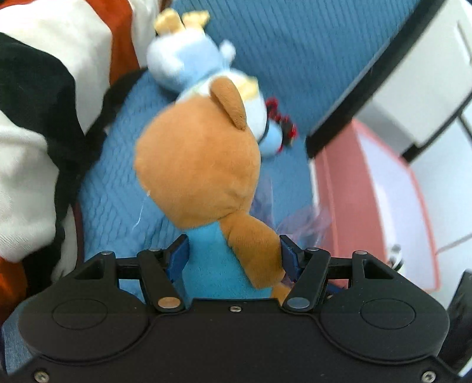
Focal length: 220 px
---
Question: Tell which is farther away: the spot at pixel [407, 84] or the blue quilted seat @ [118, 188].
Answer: The spot at pixel [407, 84].

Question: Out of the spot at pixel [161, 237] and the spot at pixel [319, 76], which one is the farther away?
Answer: The spot at pixel [319, 76].

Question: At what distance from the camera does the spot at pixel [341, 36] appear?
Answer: Approx. 28.7 centimetres.

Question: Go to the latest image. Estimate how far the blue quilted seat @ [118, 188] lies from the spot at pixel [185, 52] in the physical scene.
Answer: Approx. 20.0 centimetres.

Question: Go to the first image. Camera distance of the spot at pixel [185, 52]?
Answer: Approx. 25.8 centimetres.

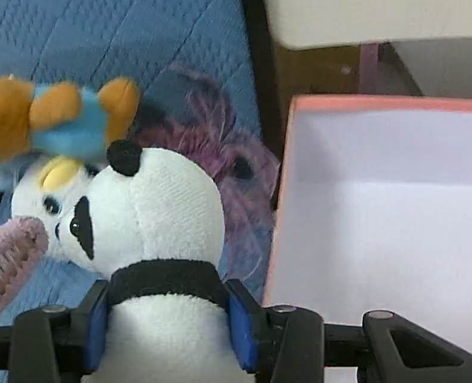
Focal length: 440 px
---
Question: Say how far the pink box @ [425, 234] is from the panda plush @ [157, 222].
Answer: Approx. 37.7 centimetres.

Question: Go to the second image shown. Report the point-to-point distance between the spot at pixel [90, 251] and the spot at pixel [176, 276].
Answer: Approx. 3.1 centimetres.

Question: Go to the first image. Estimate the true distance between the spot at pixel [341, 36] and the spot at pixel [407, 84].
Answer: Approx. 17.2 centimetres.

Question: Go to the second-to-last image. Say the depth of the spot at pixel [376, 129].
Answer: Approx. 44.4 centimetres.

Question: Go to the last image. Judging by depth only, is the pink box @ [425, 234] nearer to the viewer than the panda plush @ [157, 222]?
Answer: No.

